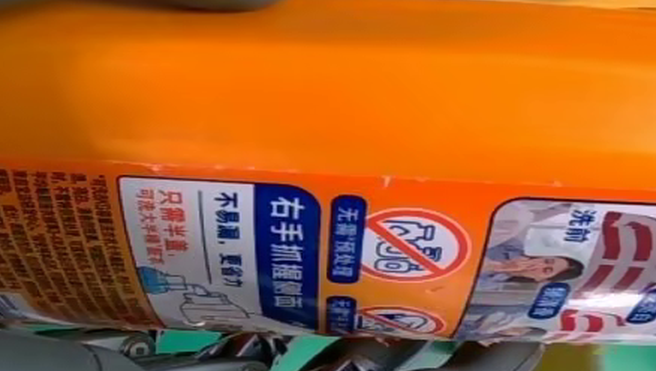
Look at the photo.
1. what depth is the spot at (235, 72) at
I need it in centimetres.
~9.7 cm.
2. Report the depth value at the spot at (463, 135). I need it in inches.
~3.8 in.
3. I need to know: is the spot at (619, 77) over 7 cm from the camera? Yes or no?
Yes.
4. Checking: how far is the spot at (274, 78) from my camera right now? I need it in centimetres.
~9.7 cm.
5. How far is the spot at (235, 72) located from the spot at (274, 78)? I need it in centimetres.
~0.6 cm.
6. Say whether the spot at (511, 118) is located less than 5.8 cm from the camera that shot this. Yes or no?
No.
